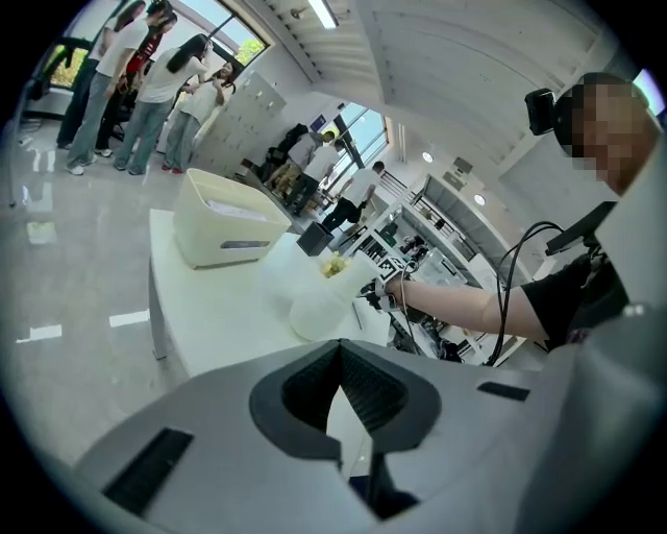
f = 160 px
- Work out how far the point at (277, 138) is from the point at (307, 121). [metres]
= 0.85
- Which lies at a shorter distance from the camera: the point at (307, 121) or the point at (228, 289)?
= point at (228, 289)
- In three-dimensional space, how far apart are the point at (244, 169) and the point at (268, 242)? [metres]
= 3.38
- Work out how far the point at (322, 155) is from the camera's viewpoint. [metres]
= 2.33
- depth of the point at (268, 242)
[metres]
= 0.33
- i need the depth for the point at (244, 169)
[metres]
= 2.61
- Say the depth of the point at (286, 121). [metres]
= 2.43
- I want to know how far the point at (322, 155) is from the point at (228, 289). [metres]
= 2.80
